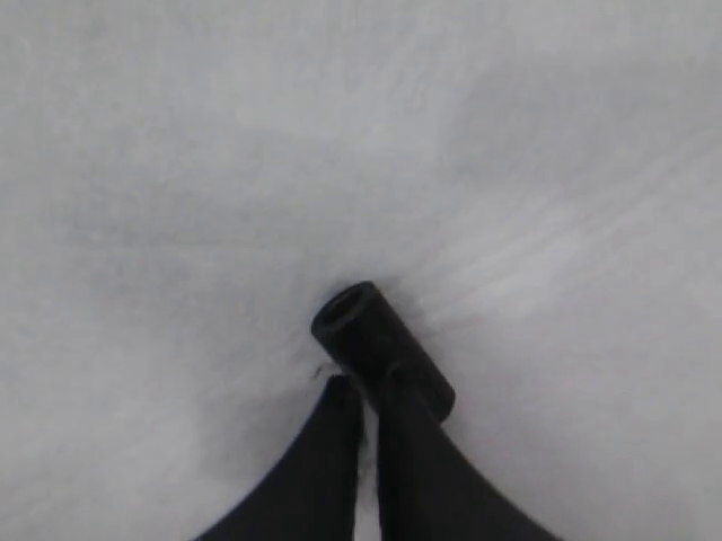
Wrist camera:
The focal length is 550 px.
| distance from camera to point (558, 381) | 135 mm |
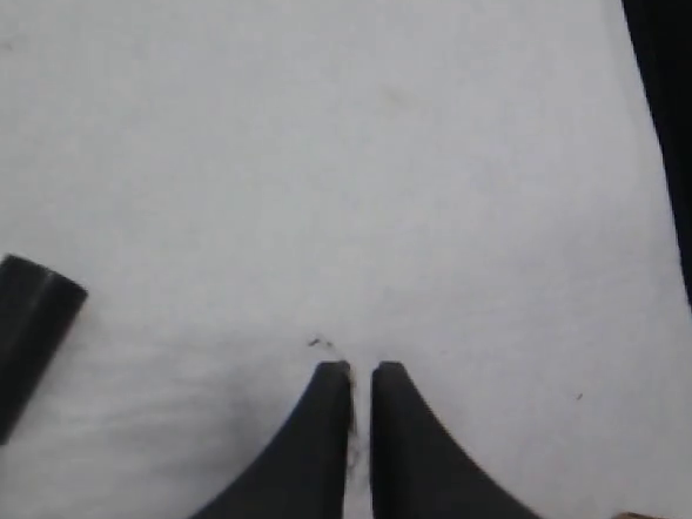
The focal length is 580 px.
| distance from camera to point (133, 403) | 129 mm |
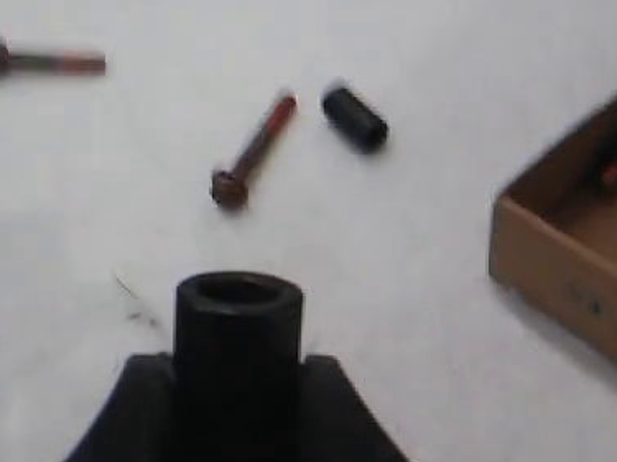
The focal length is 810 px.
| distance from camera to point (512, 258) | 311 mm |
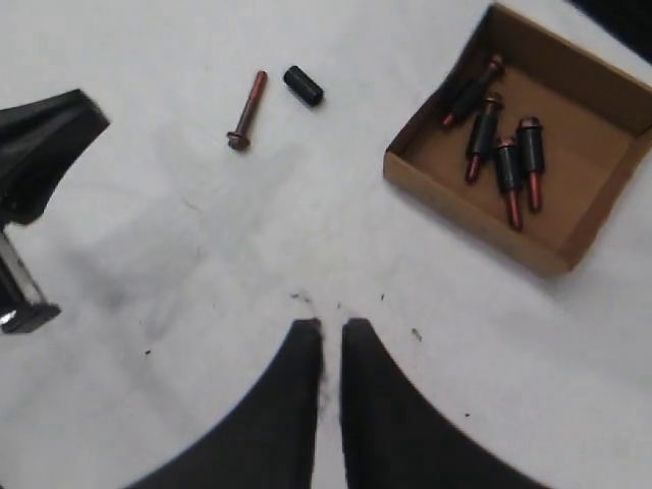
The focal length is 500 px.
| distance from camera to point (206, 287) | 394 mm |
